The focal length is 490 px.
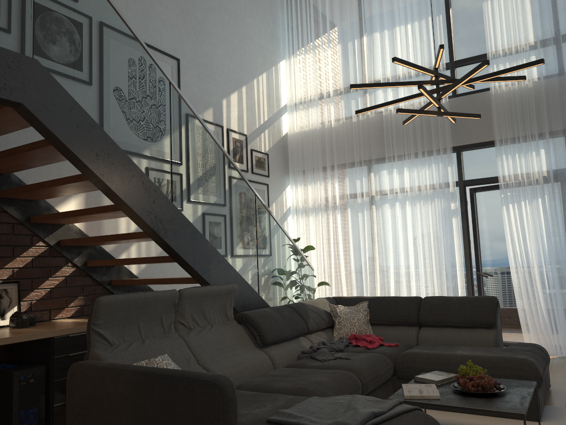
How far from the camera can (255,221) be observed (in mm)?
4359

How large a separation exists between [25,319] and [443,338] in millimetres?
3290

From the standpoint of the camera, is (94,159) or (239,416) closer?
(239,416)

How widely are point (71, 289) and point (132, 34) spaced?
6.89 ft

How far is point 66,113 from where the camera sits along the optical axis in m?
2.77

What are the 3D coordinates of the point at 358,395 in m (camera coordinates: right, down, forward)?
(0.37, 0.90, 2.42)

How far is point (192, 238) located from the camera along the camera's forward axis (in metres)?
3.58

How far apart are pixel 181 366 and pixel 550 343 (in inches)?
157

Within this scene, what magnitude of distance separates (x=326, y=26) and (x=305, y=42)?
372mm

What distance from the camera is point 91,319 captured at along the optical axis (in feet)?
8.78

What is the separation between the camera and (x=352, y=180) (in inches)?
263

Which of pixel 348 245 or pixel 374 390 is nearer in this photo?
pixel 374 390

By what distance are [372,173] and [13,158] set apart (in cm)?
454

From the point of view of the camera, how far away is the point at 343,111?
6.85 m

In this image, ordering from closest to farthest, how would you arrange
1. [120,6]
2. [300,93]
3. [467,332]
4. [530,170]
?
1. [467,332]
2. [120,6]
3. [530,170]
4. [300,93]

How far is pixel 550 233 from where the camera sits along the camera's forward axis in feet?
17.9

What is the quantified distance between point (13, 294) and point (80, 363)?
1420 millimetres

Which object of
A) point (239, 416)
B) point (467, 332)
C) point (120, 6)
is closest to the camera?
point (239, 416)

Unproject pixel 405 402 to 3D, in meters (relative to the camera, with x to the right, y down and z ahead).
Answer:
(0.68, 1.04, 2.70)

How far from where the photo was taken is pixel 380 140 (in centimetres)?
661

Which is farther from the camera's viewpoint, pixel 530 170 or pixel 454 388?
pixel 530 170

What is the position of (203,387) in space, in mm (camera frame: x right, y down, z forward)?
(-341, 744, 2092)

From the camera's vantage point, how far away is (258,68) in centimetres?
681
